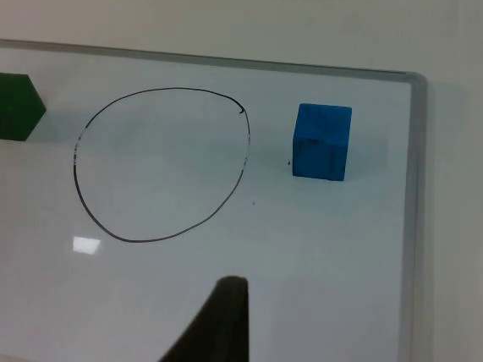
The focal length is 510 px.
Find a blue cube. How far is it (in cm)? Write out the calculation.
Position in the image: (321, 141)
Endpoints: (316, 179), (324, 105)
Size in pixels = √((324 − 316)² + (179 − 105)²) = 74 px
Physical size ≈ 6.8 cm
Depth = focal length × physical size / size in pixels = 510 × 6.8 / 74 = 46.9 cm
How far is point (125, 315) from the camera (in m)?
0.402
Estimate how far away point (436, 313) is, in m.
0.391
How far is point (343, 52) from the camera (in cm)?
61.4
